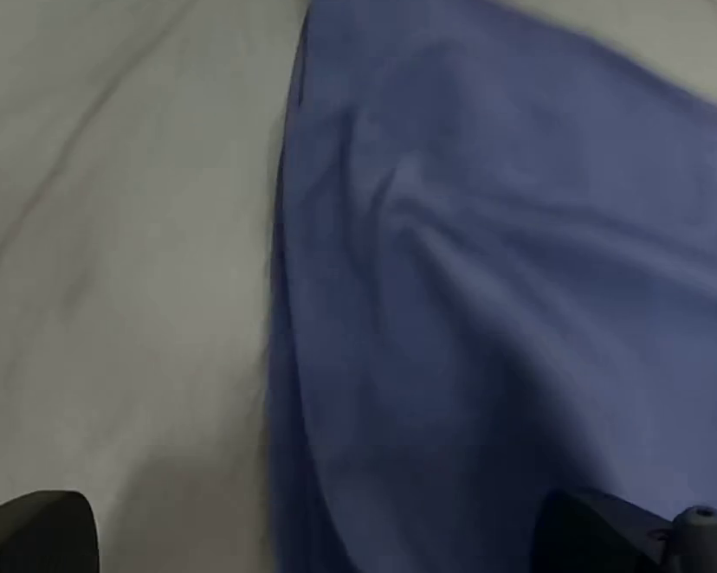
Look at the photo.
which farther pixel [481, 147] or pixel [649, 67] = pixel [649, 67]
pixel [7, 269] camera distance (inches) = 4.6
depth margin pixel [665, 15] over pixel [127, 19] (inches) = 7.9
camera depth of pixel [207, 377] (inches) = 4.8
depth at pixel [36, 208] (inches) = 5.0
